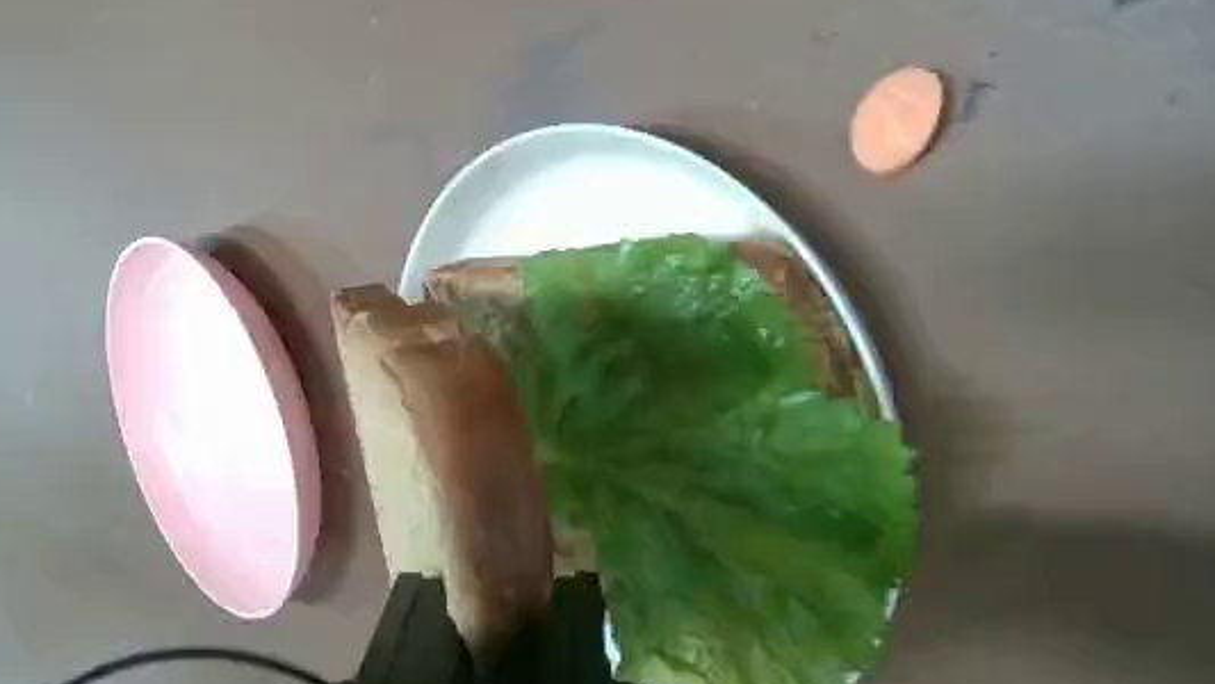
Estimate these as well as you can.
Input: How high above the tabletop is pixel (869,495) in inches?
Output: 1.3 inches.
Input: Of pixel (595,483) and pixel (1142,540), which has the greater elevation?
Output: Pixel (595,483).
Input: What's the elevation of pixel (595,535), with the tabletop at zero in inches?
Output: 1.9 inches.
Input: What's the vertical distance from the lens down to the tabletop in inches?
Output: 7.9 inches.
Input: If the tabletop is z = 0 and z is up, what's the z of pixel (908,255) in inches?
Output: 0.0 inches.
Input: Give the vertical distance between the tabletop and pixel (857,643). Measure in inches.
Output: 1.5 inches.
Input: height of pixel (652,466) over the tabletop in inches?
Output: 1.6 inches.
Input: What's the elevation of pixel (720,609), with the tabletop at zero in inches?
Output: 1.6 inches.
